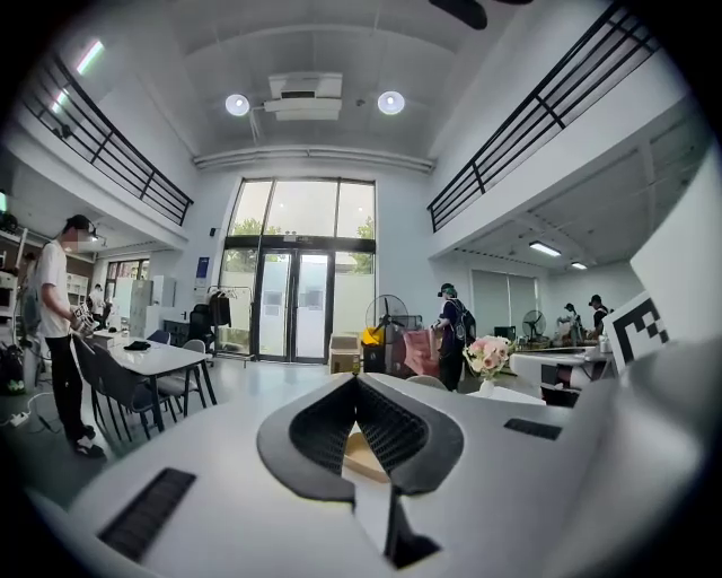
Taking the spot at 507,334 as the reference, the spot at 503,271 is farther away by 69 cm.
The distance between the lens and the spot at 310,193 is 379 cm.
The 3D distance between the spot at 503,271 and the spot at 292,352 comes to 579 cm.
Looking through the camera, the spot at 498,297 is about 386 cm away.
